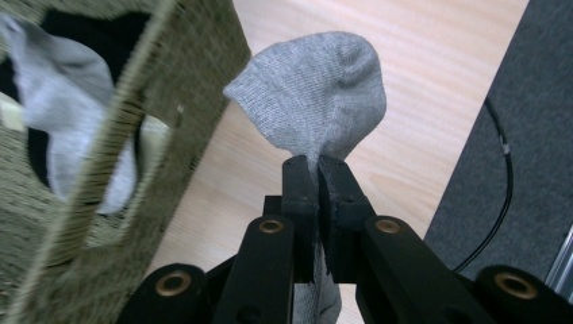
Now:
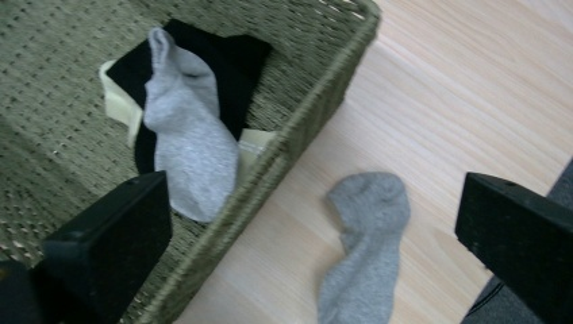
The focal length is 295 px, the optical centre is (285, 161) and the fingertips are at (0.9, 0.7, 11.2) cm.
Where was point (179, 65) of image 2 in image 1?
[53, 55]
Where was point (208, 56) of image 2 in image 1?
[96, 42]
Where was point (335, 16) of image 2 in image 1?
out of view
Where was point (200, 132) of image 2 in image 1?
[90, 121]
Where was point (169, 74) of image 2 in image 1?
[33, 64]
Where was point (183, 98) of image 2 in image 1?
[57, 87]
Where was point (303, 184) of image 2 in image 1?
[225, 155]
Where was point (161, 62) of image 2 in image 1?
[20, 52]
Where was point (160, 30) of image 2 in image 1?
[10, 17]
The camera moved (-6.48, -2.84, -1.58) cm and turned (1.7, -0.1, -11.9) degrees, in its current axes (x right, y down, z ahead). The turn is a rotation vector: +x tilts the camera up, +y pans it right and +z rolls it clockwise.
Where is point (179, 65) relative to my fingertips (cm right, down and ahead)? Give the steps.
Same point in image 1: (53, 55)
Lens distortion: small
Corrected for the turn = (53, 55) rotated by (-1.7, 0.1, 11.9) degrees = (82, 20)
Shift in x = 82 − 179 = -97 px
Pixels from centre = 82 − 285 = -203 px
Depth = (focal length × move right − pixels from centre × move ahead) / shift = (295 × (-6.48) − (-203) × (-1.58)) / (-97) = (-1911.6 − 320.74) / (-97) = -2232.34 / (-97) = 23.0 cm
Right of the camera ≈ -8.4 cm
Down from the camera ≈ -7.6 cm
From the fingertips = (right, down, depth) − fingertips = (-8.4, -7.6, 23.0) − (0.9, 0.7, 11.2) = (-9.3, -8.3, 11.8) cm
Would closing now pinch that exact spot? no
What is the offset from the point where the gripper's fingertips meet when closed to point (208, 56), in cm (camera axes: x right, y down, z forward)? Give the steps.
Same point in image 1: (96, 42)
Lens distortion: small
Corrected for the turn = (96, 42) rotated by (-1.7, 0.1, 11.9) degrees = (126, 16)
Shift in x = 126 − 208 = -82 px
Pixels from centre = 126 − 285 = -159 px
Depth = (focal length × move right − pixels from centre × move ahead) / shift = (295 × (-6.48) − (-159) × (-1.58)) / (-82) = (-1911.6 − 251.22) / (-82) = -2162.82 / (-82) = 26.4 cm
Right of the camera = (x − centre x) × depth / focal length = (208 − 285) × 26.4 / 295 = -6.9 cm
Down from the camera = (y − centre y) × depth / focal length = (56 − 161) × 26.4 / 295 = -9.4 cm
From the fingertips = (right, down, depth) − fingertips = (-6.9, -9.4, 26.4) − (0.9, 0.7, 11.2) = (-7.8, -10.1, 15.2) cm
Would closing now pinch that exact spot? no
